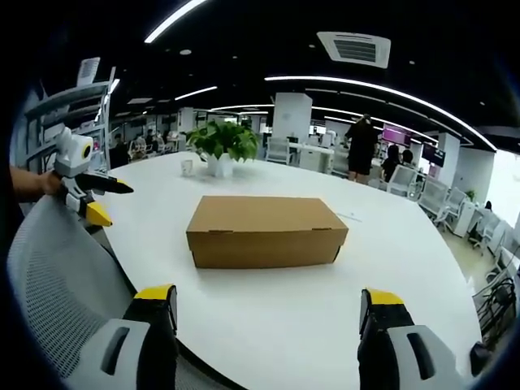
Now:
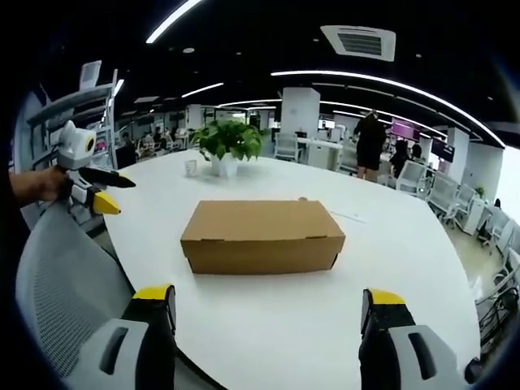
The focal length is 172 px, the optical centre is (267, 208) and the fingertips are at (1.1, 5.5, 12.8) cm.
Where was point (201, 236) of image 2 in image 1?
[209, 227]
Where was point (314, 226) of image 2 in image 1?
[317, 219]
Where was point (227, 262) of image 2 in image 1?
[232, 254]
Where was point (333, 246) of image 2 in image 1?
[336, 239]
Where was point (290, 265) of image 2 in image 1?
[294, 258]
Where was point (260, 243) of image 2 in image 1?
[266, 234]
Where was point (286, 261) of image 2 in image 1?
[290, 254]
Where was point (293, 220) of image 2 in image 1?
[296, 214]
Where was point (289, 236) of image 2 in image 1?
[295, 227]
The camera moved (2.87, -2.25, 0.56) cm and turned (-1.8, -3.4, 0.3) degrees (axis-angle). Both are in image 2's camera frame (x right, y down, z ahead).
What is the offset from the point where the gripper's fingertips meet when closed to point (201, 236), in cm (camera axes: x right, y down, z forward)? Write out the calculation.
Same point in image 1: (209, 227)
Lens distortion: too large to triangulate
Estimated depth: about 27.8 cm
Right of the camera: about -11.3 cm
Down from the camera: about 4.7 cm
Offset = (right, down, depth) - fingertips = (-11.3, 4.7, 27.8) - (1.1, 5.5, 12.8) = (-12.4, -0.8, 15.0) cm
Between the fingers? no
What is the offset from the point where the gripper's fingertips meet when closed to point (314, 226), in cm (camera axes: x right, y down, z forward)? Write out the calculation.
Same point in image 1: (317, 219)
Lens distortion: too large to triangulate
Estimated depth: about 32.0 cm
Right of the camera: about 8.9 cm
Down from the camera: about 3.4 cm
Offset = (right, down, depth) - fingertips = (8.9, 3.4, 32.0) - (1.1, 5.5, 12.8) = (7.8, -2.1, 19.2) cm
Between the fingers? no
